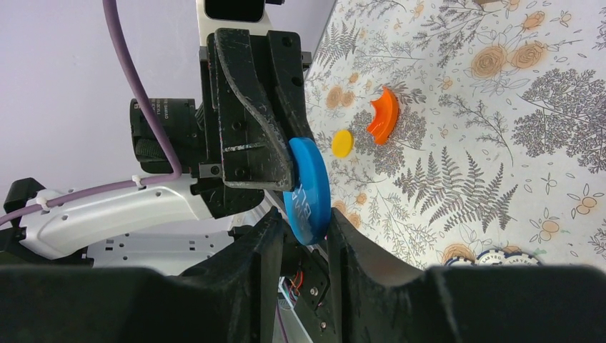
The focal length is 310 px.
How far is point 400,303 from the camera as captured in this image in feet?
0.138

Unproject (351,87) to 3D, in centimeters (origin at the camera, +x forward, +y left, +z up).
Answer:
(55.6, -8.3, 15.7)

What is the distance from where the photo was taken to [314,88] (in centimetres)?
65.2

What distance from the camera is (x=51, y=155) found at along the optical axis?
0.591 meters

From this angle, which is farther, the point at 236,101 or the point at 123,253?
the point at 123,253

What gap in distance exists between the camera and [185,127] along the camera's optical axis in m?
0.264

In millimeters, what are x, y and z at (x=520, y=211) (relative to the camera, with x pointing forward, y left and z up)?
(313, -219, -37)

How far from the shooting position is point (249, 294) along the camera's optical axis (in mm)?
64

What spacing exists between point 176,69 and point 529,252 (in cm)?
65.6

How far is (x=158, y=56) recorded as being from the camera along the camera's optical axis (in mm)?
605

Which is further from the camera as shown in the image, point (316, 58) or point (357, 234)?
point (316, 58)

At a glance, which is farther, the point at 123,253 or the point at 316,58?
the point at 316,58

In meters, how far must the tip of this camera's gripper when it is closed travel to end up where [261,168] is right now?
0.040

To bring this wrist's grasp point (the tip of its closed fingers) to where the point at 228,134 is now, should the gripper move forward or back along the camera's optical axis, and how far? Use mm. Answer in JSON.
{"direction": "forward", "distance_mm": 50}

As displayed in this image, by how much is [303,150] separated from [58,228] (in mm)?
308

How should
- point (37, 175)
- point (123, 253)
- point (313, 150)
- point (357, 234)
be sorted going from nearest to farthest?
point (357, 234), point (313, 150), point (123, 253), point (37, 175)

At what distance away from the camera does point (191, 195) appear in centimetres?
32.0

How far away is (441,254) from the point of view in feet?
1.220

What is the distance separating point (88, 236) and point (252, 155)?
0.251 metres

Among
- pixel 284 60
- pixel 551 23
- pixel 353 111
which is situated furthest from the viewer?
pixel 353 111

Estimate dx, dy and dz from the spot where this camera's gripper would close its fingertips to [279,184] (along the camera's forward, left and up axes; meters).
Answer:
(0.001, 0.012, 0.014)

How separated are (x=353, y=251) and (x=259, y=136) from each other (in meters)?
0.106

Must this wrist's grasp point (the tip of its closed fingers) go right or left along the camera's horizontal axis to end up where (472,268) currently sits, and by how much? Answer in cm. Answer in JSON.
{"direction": "right", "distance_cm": 1.9}

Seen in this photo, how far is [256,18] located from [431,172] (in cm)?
29.1

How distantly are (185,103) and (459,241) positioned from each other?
0.328 metres

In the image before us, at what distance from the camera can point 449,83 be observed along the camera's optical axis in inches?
15.82

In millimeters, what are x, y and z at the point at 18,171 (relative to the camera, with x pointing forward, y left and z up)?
(579, 544, 7)
